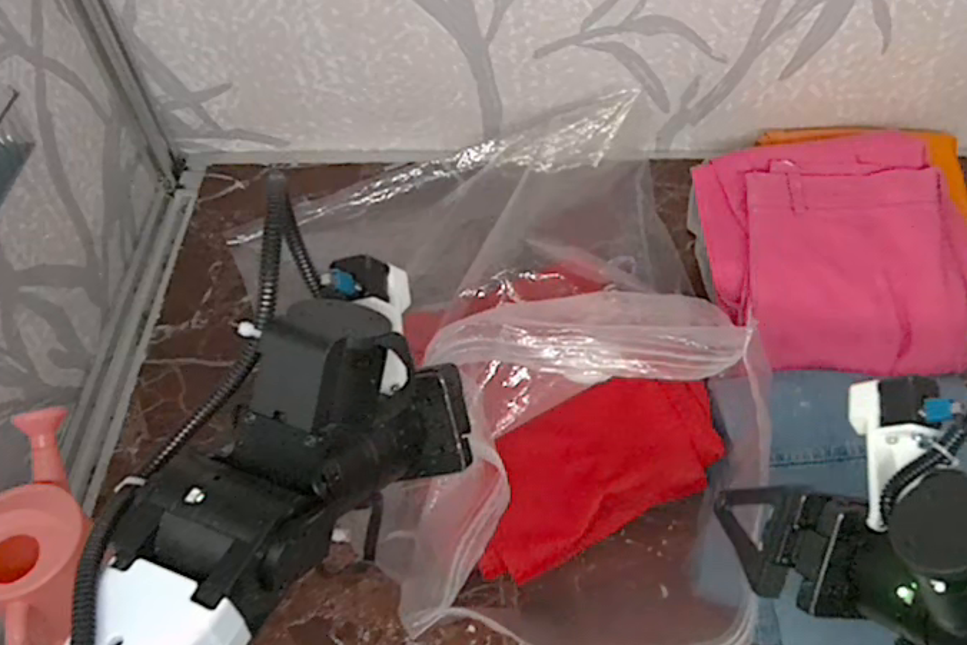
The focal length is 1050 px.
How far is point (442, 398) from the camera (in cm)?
65.8
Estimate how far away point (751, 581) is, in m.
0.61
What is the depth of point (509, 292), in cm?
91.6
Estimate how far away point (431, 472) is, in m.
0.67
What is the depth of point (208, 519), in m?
0.51
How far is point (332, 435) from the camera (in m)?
0.57
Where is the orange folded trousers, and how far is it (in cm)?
(954, 180), 115.7 cm
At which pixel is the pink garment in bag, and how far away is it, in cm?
(836, 255), 102.5 cm
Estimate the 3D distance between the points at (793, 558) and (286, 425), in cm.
29.3
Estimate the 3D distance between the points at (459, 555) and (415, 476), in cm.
8.1
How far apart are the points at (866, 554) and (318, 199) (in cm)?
79.9
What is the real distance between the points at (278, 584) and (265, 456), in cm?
7.1
